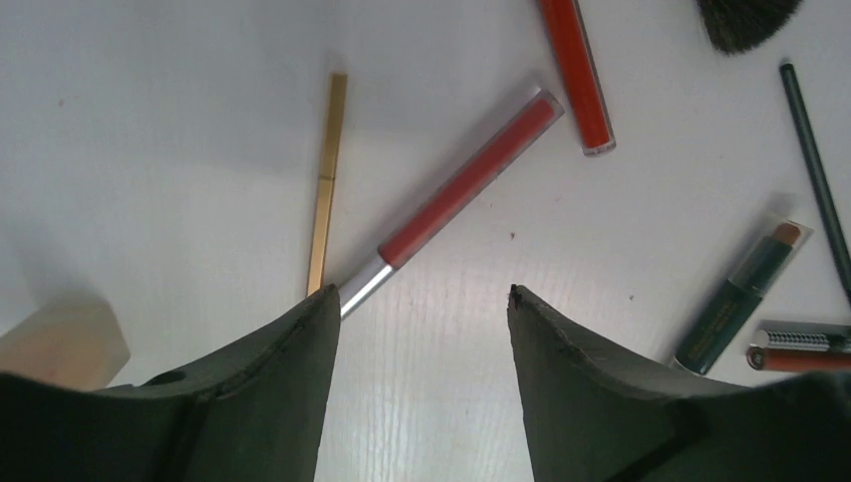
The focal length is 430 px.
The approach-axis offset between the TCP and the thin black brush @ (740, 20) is 78mm.
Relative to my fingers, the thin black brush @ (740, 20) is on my right.
